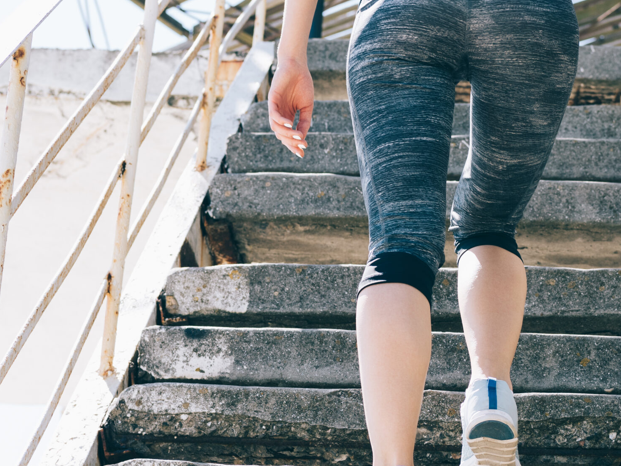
Operator: i need the depth for the gray heathered capri leggings @ x=419, y=103
Use cm.
Robot: 178
Operator: Give the 3D distance separating the gray heathered capri leggings @ x=419, y=103 and the black cuff of leggings @ x=399, y=273. Use cm.
Robot: 26
Operator: Compute the depth of the black cuff of leggings @ x=399, y=273 in camera coordinates. Use cm.
Robot: 173
